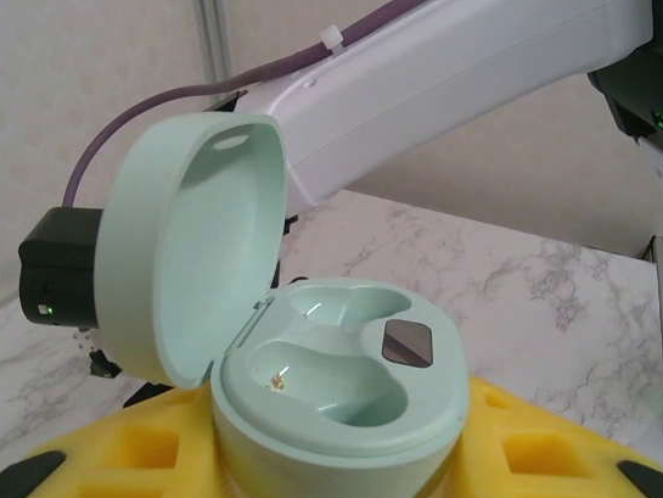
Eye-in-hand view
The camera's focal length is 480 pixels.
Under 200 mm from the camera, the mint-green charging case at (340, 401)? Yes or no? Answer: Yes
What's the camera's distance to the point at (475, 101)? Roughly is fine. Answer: About 212 mm
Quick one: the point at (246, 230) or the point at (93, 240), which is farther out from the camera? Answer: The point at (93, 240)
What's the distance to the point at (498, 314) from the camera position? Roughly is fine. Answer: About 544 mm
